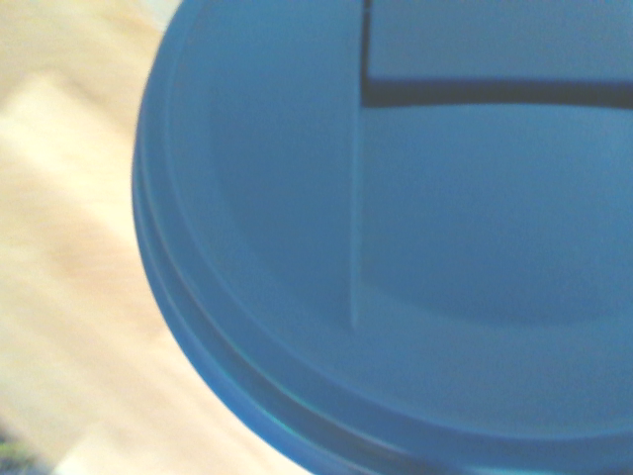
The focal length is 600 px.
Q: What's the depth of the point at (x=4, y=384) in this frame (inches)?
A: 16.5in from the camera.
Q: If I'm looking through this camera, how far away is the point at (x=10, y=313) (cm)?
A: Approximately 42.1cm.
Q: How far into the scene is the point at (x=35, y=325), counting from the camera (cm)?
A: Estimated at 42.0cm.
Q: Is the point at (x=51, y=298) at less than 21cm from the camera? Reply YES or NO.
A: NO
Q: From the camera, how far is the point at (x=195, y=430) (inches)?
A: 16.2in from the camera.
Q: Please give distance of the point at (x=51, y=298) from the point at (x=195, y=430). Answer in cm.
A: Just about 13.5cm.
